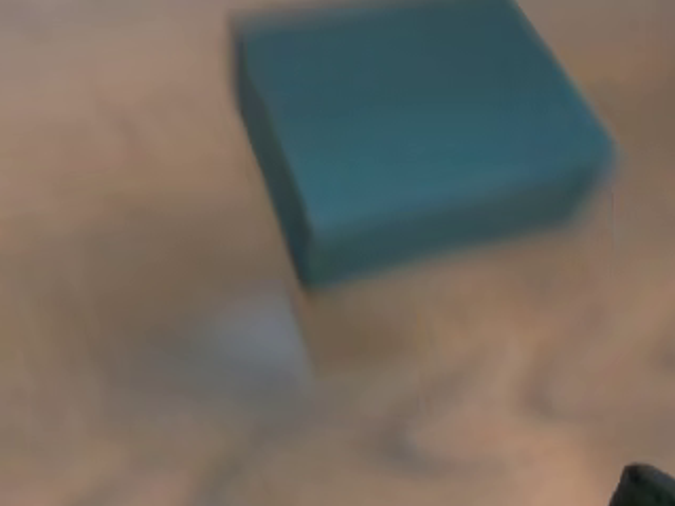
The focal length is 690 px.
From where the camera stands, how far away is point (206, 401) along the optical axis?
412 mm

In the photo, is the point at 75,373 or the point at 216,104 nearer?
the point at 75,373

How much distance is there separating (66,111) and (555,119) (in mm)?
360

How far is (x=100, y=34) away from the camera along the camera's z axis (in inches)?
22.57

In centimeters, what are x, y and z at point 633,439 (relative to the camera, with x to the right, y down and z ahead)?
(17.7, 11.2, 42.5)

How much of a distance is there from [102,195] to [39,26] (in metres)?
0.198

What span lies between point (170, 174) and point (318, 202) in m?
0.156

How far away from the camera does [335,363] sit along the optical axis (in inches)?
17.07

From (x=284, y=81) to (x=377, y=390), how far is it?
0.672ft

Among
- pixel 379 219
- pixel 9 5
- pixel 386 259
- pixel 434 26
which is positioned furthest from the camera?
pixel 9 5

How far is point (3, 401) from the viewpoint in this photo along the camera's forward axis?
1.309ft

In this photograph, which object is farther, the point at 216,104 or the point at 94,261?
the point at 216,104

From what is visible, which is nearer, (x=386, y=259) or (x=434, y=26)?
(x=386, y=259)

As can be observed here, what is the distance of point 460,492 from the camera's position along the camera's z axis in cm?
39.9

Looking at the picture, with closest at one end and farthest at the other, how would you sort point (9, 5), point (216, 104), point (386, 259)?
point (386, 259), point (216, 104), point (9, 5)

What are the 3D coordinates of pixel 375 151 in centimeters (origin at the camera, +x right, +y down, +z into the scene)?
(2.2, -6.1, 41.9)

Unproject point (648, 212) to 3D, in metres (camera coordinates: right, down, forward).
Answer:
(0.226, -0.029, 0.519)

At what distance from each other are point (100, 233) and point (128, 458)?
0.160 metres

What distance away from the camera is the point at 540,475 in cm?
40.8

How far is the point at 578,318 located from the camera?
0.466 m

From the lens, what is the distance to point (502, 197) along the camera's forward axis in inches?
16.76

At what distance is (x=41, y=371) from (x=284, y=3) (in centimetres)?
38.3

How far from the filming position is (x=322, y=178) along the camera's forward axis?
1.324 ft
